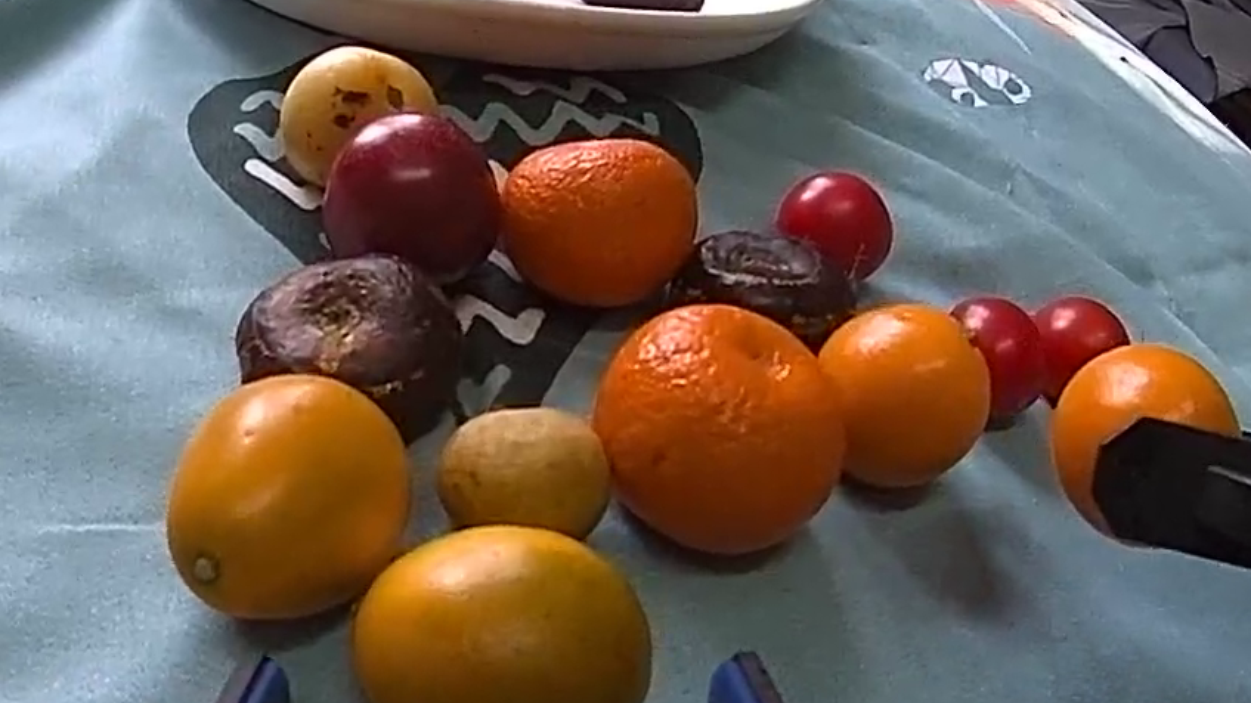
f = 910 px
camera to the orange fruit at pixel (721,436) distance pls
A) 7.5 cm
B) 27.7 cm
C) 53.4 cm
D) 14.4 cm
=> D
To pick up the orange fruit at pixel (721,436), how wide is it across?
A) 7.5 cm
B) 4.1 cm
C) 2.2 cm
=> B
